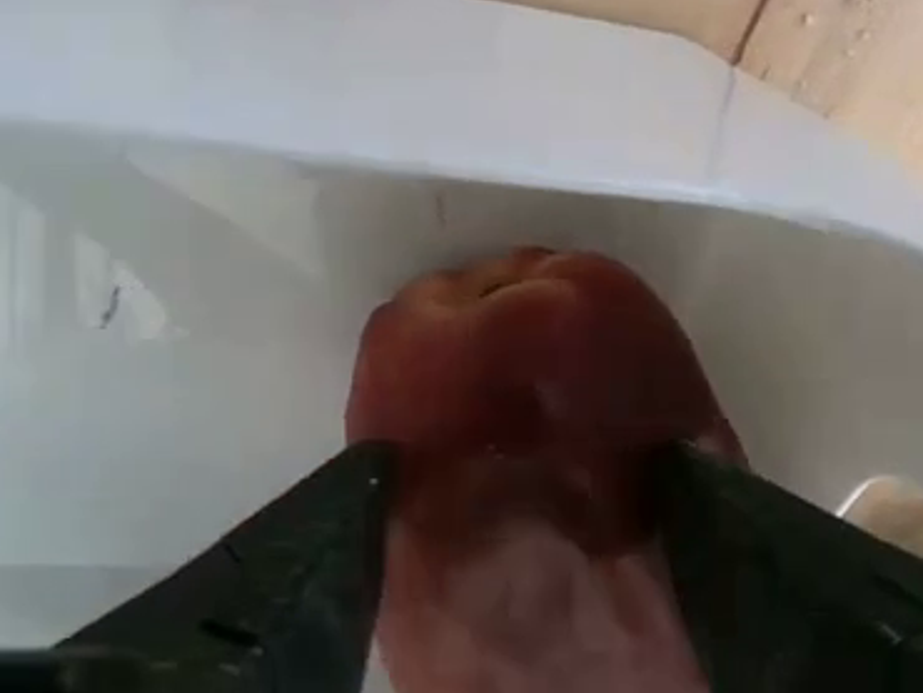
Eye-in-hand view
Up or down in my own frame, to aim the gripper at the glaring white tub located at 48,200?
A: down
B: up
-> B
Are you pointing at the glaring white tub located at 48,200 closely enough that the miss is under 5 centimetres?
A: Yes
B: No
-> B
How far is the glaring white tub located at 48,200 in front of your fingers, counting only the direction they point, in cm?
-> 1.4 centimetres
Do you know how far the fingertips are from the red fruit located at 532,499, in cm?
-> 0.8 centimetres
